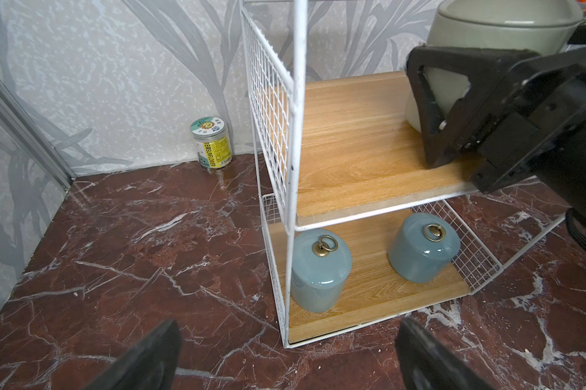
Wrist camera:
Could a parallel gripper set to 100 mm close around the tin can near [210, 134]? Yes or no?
yes
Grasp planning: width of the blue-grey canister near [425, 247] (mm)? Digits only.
99
